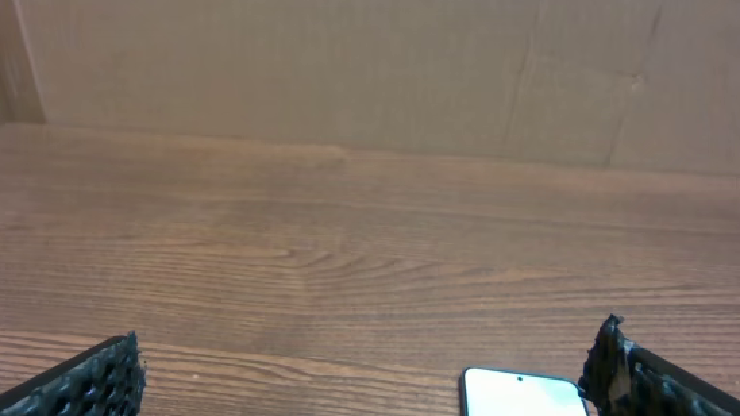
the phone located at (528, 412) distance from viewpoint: 274 mm
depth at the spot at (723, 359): 326 mm
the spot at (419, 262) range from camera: 403 mm
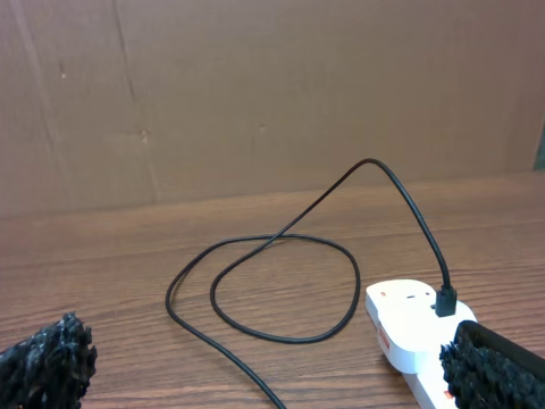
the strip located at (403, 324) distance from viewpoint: 270 mm
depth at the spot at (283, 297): 390 mm
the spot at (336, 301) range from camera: 378 mm
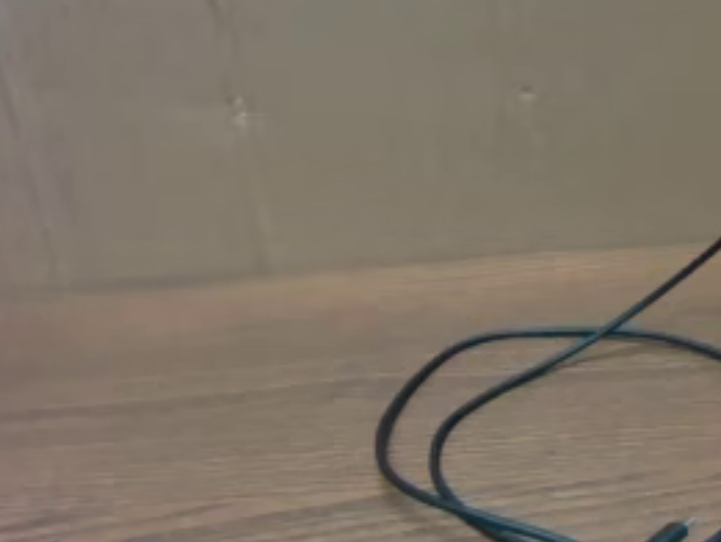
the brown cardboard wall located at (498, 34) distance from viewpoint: 575 mm
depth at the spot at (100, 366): 572 mm
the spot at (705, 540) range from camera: 339 mm
